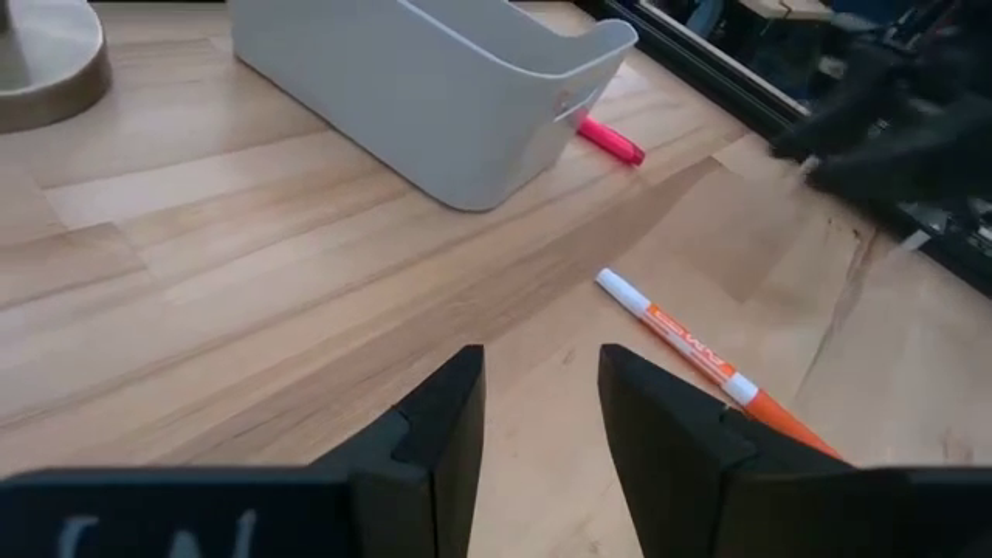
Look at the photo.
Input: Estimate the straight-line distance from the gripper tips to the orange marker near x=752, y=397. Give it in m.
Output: Approximately 0.159 m
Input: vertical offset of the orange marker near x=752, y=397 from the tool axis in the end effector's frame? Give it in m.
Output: Down 0.070 m
